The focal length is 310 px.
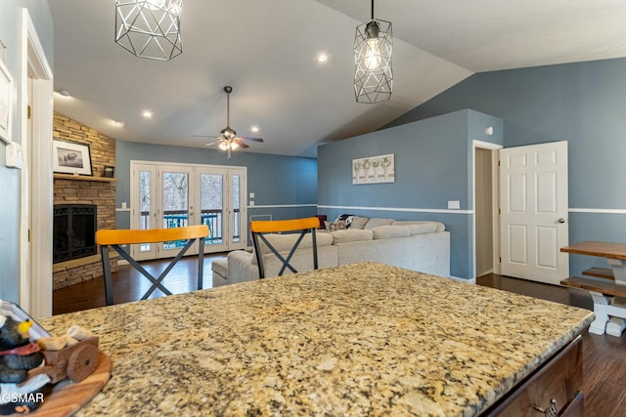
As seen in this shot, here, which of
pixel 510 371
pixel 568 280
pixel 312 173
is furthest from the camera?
pixel 312 173

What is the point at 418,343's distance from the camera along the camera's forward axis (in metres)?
0.70

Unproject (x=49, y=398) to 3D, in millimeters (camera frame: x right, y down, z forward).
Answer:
(-404, 292, 472)

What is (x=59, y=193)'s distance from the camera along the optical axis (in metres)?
4.47

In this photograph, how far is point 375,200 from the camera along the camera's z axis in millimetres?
5855

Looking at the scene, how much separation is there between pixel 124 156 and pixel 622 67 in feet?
25.8

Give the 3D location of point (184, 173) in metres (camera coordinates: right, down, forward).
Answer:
(-2.76, -0.75, 6.61)

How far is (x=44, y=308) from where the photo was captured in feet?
6.84

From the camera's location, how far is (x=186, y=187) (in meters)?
6.62

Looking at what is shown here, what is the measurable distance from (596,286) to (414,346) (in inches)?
125

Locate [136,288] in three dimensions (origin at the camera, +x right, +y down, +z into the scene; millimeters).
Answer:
(-2432, 1105, 4246)

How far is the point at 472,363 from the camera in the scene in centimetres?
62

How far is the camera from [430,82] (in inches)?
211

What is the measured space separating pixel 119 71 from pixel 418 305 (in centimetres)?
439

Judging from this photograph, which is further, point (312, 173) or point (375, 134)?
point (312, 173)

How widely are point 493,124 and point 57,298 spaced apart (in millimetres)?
6499

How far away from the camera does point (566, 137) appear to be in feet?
14.1

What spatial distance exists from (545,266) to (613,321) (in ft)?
5.65

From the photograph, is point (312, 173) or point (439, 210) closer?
point (439, 210)

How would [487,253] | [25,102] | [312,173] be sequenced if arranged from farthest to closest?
[312,173]
[487,253]
[25,102]

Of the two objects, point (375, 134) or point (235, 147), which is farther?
point (375, 134)

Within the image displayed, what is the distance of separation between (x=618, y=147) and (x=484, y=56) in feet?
6.72

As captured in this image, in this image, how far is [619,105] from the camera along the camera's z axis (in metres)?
3.88
